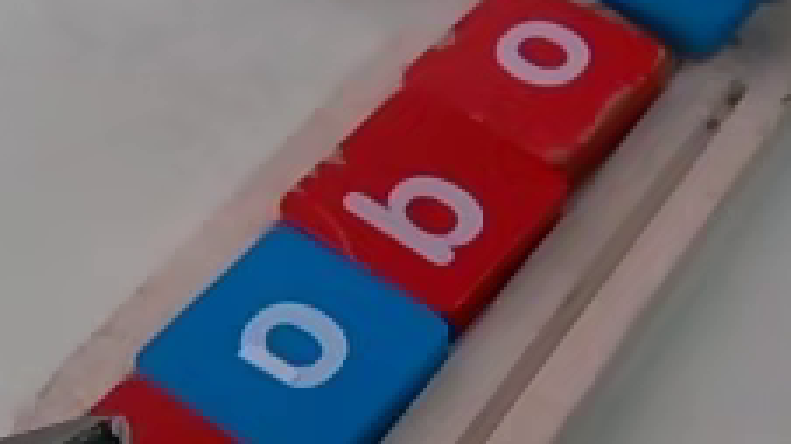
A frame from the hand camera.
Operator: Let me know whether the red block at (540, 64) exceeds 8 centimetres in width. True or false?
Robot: false
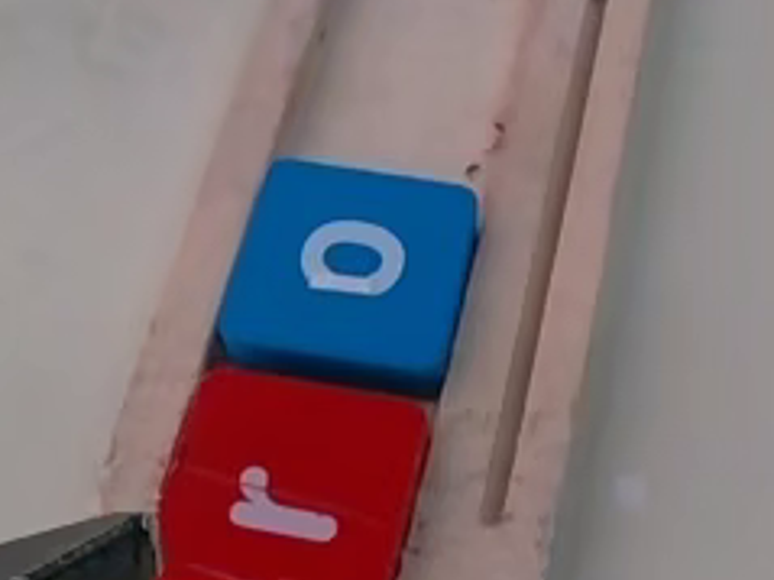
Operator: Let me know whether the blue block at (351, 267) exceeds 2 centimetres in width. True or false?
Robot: true
